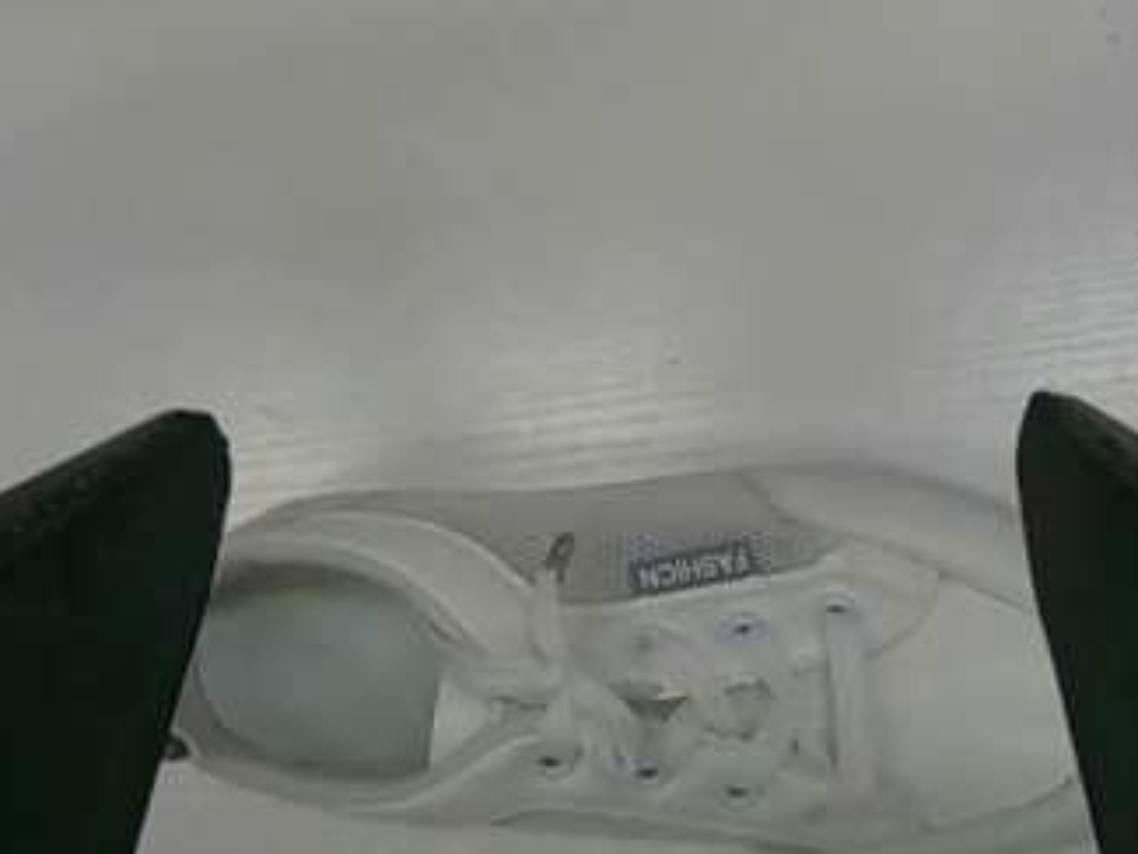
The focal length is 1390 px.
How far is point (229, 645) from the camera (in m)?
0.30
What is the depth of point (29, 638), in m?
0.10
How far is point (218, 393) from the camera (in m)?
0.38
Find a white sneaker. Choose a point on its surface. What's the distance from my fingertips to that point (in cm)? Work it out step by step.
Where the fingertips would meet: at (616, 441), depth ≈ 14.9 cm
White sneaker: at (779, 656), depth ≈ 28.7 cm
Ahead = object depth - fingertip depth = 28.7 - 14.9 = 13.8 cm
Right of the fingertips ≈ 2.9 cm
Down from the fingertips ≈ 6.2 cm
Straight-line distance = √(ahead² + right² + down²) = √(13.8² + 2.9² + 6.2²) = 15.4 cm
